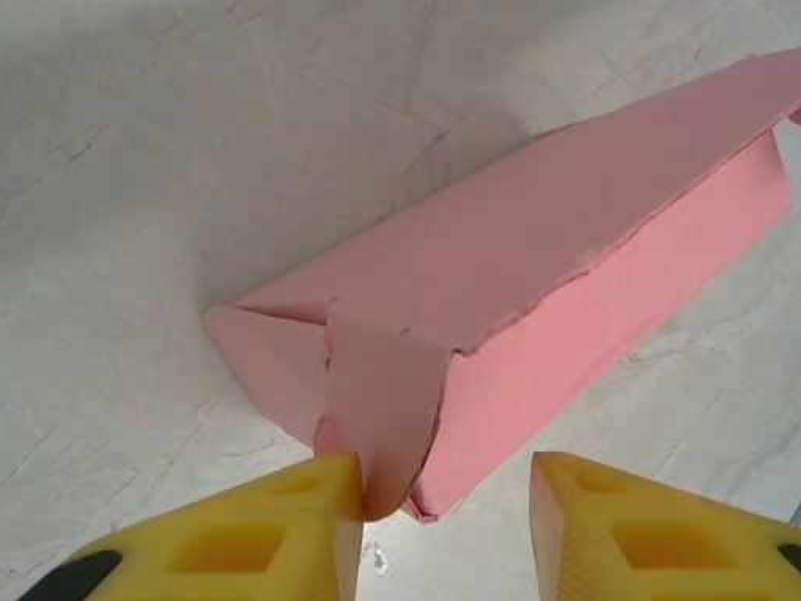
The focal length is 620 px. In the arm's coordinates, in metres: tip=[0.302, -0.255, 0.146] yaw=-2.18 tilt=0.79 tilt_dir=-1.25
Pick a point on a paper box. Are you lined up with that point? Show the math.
Paper box: pixel (424, 345)
Where the gripper would land if lowered vertically: (248, 413)
Offset right in the picture ≈ -0.007 m (measured in the arm's xy plane; from this camera angle, the point appears right of the landing spot)
Offset up in the picture ≈ 0.021 m
Picture right, in the arm's axes = (cos(yaw), sin(yaw)) = (cos(-2.18), sin(-2.18)) = (-0.572, -0.820)
Picture up, in the arm's axes = (-sin(yaw), cos(yaw)) = (0.820, -0.572)
Move = offset right × picture right + offset up × picture up = -0.007 × (-0.572, -0.820) + 0.021 × (0.820, -0.572) = (0.021, -0.006) m
New position = tip + move = (0.302, -0.255) + (0.021, -0.006) = (0.323, -0.261) m
Distance to move = √(0.021² + (-0.006)²) = 0.022 m
Lined up (within 0.02 m)? 0.022 ≥ 0.02, so no
